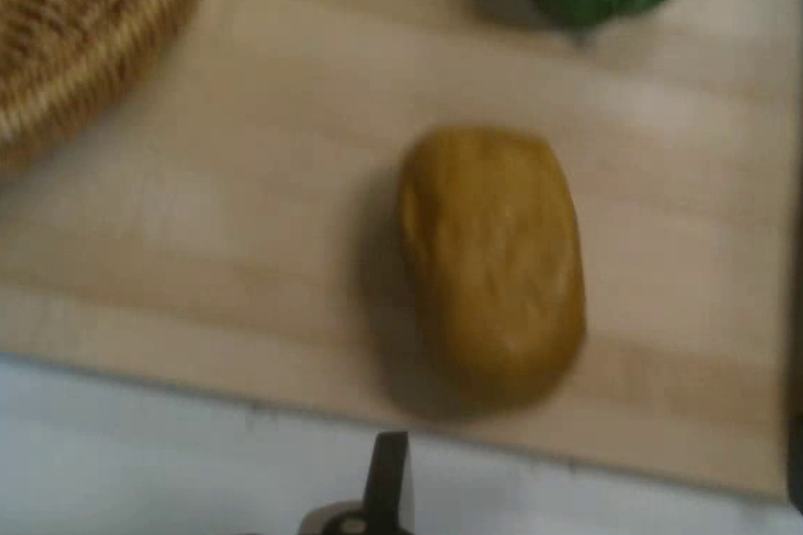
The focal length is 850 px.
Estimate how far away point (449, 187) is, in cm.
26.5
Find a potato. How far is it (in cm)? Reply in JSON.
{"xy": [493, 263], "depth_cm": 25.7}
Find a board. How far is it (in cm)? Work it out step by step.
Pixel: (198, 251)
Edge pixels: (17, 184), (793, 232)
Span in pixels = sqrt((793 - 17)**2 + (232 - 184)**2) = 777 px
Actual span ~ 27.9 cm
Depth = focal length * actual span / span in pixels = 850 * 27.9 / 777 = 30.5 cm
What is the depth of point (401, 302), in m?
0.306
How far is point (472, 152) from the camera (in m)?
0.269
